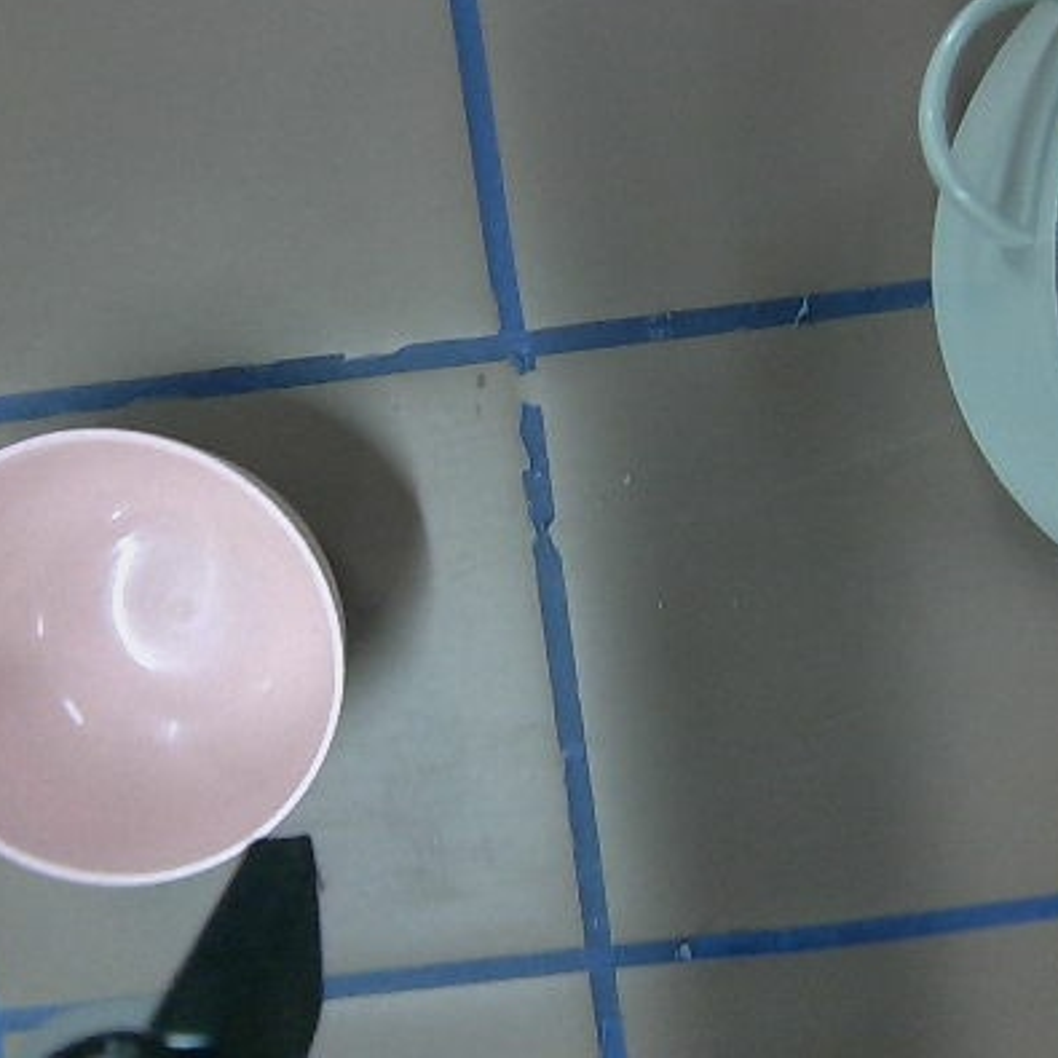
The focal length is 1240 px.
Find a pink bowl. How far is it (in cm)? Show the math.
Location: (111, 654)
Endpoints: (108, 429), (108, 882)
Apparent span = 882 − 429 = 453 px
Physical span ≈ 15.4 cm
Depth = focal length × physical span ÷ apparent span = 1240 × 15.4 ÷ 453 = 42.2 cm
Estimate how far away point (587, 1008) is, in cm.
50.0
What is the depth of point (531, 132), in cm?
45.7
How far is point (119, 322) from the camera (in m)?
0.468
